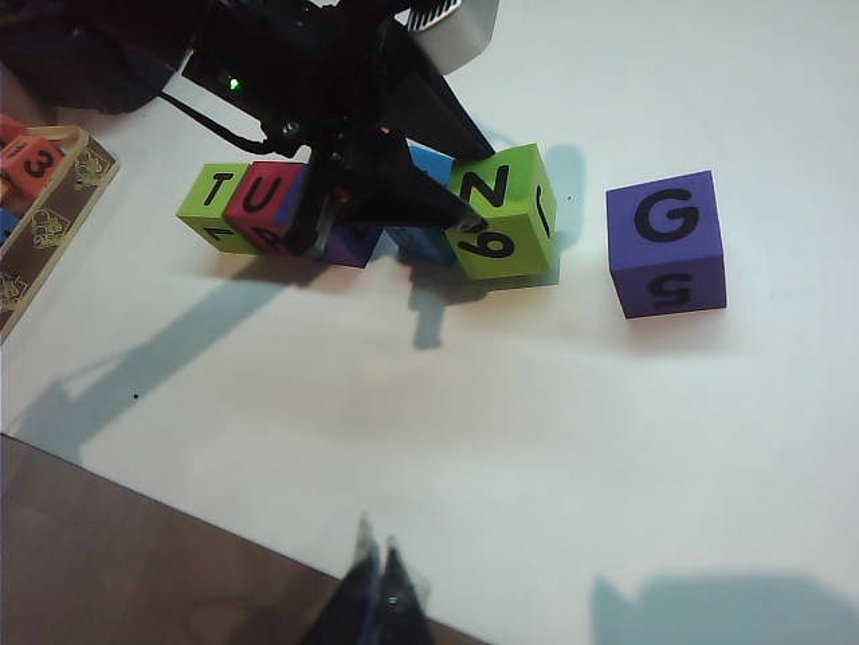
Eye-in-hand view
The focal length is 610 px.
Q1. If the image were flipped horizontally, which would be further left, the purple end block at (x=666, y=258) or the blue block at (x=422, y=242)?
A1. the purple end block

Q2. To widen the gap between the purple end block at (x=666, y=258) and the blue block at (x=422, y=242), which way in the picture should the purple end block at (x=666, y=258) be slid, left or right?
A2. right

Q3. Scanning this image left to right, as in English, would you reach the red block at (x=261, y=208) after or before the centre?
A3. before

